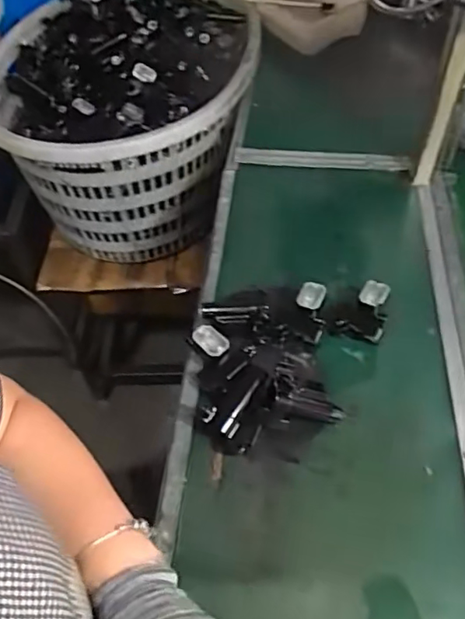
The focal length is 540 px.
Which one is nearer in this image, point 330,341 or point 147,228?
point 330,341

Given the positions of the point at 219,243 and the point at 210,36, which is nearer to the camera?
the point at 219,243

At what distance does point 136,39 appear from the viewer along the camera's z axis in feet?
3.653

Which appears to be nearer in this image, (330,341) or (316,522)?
(316,522)

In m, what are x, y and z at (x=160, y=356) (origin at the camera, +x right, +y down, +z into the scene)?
(-0.208, 0.136, 1.561)

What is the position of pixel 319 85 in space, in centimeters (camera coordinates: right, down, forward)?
(18.4, -47.2, 116.2)

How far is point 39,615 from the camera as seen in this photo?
27.0 cm

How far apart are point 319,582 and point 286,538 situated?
0.046 metres

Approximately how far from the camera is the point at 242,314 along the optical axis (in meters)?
0.606

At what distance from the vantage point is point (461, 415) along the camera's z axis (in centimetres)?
55.6

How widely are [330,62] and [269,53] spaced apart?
12.9 cm

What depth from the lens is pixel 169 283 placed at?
106.3cm

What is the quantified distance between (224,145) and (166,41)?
27.7 centimetres

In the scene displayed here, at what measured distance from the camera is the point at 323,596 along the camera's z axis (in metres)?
0.446

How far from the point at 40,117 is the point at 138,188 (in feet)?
0.951

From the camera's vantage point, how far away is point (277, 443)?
1.747 feet

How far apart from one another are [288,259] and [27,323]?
2.872 feet

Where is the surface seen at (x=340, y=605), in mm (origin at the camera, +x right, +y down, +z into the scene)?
(90, 247, 442)

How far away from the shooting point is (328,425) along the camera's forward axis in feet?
1.780

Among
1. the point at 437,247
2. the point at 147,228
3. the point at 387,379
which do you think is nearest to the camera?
the point at 387,379

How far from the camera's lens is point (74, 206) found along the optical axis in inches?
37.93

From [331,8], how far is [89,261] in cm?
67.4

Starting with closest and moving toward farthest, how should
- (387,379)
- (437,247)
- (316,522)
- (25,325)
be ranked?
(316,522) < (387,379) < (437,247) < (25,325)
